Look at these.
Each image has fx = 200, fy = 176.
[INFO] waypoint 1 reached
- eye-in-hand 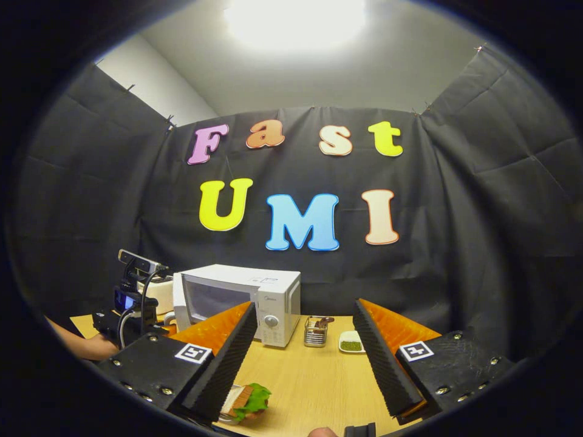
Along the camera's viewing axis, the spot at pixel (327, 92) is 207.8 cm out.
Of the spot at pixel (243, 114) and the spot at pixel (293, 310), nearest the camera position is the spot at pixel (293, 310).
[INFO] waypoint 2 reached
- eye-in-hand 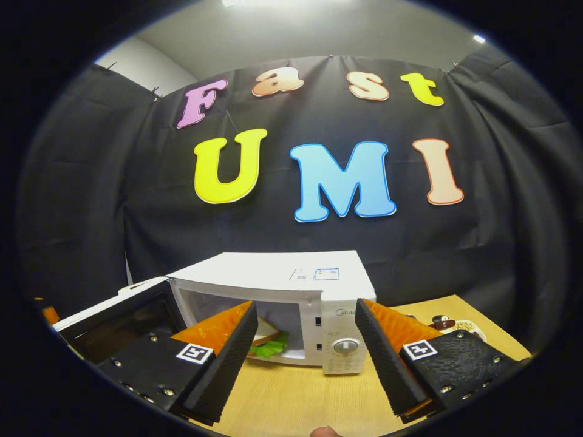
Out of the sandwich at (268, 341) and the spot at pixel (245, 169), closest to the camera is the sandwich at (268, 341).
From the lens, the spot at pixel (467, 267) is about 48.1 cm away.
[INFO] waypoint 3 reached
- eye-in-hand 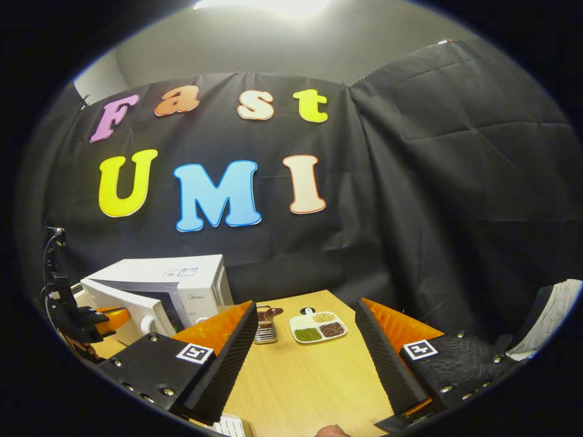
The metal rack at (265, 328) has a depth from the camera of 42.8 cm.
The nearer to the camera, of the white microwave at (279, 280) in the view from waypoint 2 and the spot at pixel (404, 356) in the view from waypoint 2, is the spot at pixel (404, 356) in the view from waypoint 2.
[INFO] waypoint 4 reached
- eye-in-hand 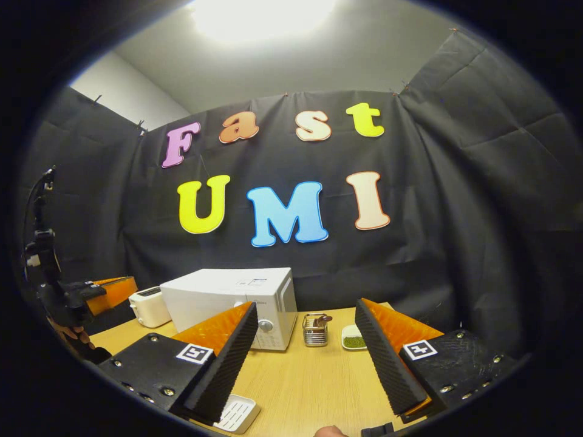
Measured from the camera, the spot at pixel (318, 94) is 96.5 cm away.
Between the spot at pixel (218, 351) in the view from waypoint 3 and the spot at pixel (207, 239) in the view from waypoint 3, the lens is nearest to the spot at pixel (218, 351) in the view from waypoint 3.
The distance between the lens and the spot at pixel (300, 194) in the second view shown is 64.7 cm.
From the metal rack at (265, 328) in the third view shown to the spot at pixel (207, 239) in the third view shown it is 44.7 cm.
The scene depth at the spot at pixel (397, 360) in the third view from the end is 5.6 cm.
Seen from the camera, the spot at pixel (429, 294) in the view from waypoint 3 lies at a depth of 64.7 cm.
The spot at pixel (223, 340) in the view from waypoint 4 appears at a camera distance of 8.4 cm.
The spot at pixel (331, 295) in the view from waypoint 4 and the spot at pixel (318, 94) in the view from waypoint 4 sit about 126.8 cm from each other.
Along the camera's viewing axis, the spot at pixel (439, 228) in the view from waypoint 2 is 53.9 cm out.
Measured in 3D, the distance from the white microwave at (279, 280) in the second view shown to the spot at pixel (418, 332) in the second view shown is 26.7 cm.
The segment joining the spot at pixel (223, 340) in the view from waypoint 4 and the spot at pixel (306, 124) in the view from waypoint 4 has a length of 107.0 cm.
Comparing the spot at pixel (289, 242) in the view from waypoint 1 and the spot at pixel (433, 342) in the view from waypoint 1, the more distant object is the spot at pixel (289, 242) in the view from waypoint 1.
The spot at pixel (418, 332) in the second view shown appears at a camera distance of 7.6 cm.
